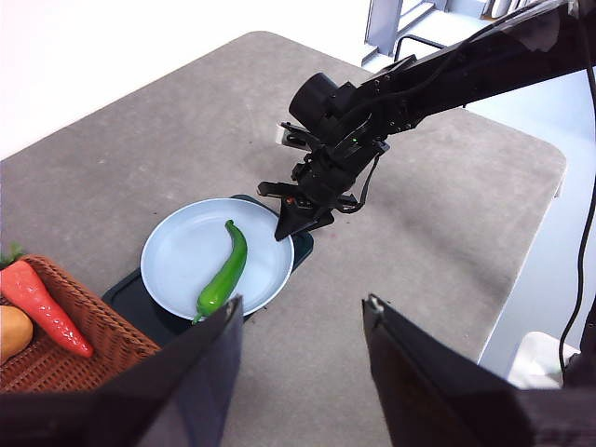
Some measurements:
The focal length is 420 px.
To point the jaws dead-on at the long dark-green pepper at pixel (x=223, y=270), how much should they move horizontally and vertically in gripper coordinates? Move 108 millimetres to the left and 184 millimetres down.
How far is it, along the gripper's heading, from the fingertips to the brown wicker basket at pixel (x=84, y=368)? I'd say 276 millimetres.
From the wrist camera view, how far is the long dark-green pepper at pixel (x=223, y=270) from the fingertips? It's 446 millimetres.
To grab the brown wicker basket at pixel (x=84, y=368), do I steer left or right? Left!
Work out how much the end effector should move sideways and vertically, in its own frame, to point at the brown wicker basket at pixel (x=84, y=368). The sideways and vertical offset from the gripper's axis to the brown wicker basket at pixel (x=84, y=368) is 248 millimetres to the left and 247 millimetres down.
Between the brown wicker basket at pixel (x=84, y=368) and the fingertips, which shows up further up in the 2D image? In the 2D image, the fingertips appear further up.
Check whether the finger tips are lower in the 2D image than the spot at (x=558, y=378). No.
